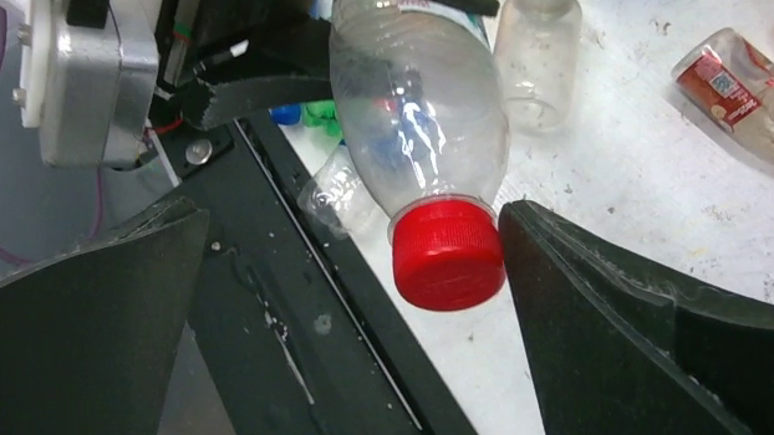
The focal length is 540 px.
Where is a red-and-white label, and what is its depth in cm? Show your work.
Pixel: (714, 90)
Edges: (691, 64), (743, 118)
Apparent span = sqrt((743 - 691)^2 + (118 - 64)^2) = 75 px
Real span ≈ 5.5 cm
Depth = focal length * real span / apparent span = 540 * 5.5 / 75 = 39.6 cm
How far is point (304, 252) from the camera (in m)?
0.50
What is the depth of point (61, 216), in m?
0.59
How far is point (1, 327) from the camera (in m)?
0.07
